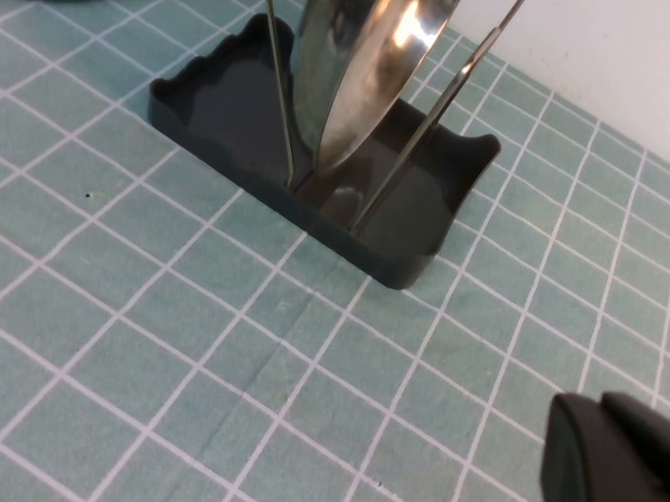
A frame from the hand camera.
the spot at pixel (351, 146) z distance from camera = 17.1 inches.
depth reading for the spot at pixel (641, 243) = 20.2 inches.
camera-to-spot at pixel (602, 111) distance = 23.4 inches.
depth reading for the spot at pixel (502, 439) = 14.6 inches.
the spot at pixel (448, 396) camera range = 14.8 inches.
